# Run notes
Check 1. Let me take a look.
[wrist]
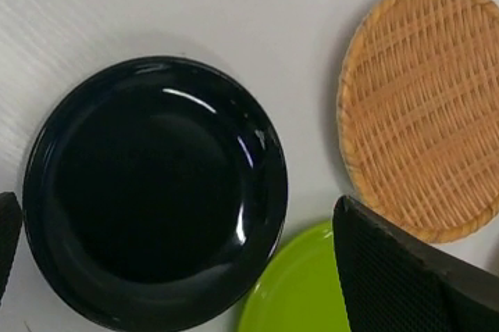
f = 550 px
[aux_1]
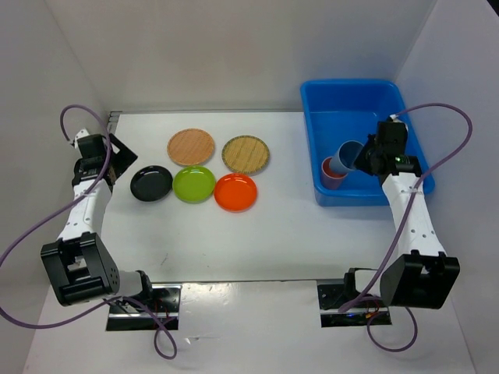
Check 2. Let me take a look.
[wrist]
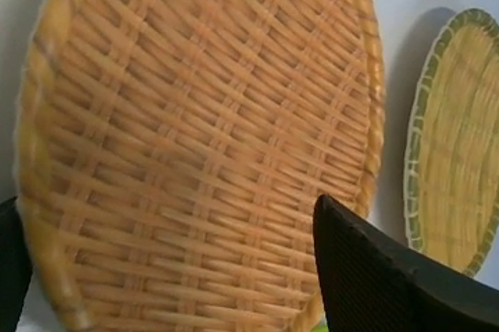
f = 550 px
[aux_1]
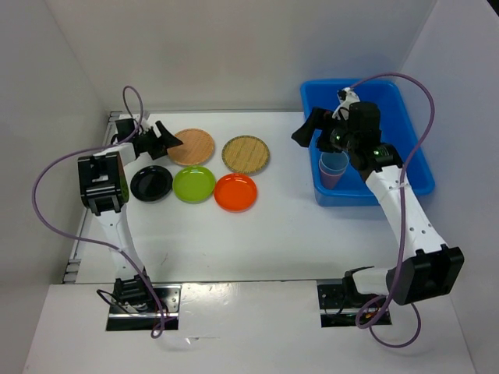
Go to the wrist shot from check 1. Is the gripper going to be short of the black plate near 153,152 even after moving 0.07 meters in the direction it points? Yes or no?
Yes.
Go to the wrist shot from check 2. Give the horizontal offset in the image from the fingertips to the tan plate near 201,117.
0.008 meters right or so.
